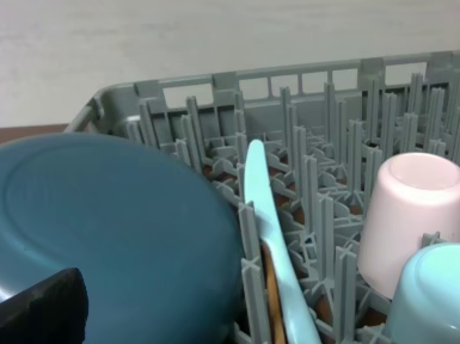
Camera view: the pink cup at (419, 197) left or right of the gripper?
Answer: Confirmed: right.
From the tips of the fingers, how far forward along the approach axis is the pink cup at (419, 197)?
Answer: Approx. 13.0 cm.
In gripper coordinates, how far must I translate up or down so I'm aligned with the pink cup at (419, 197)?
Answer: You'd move 4.7 cm down.
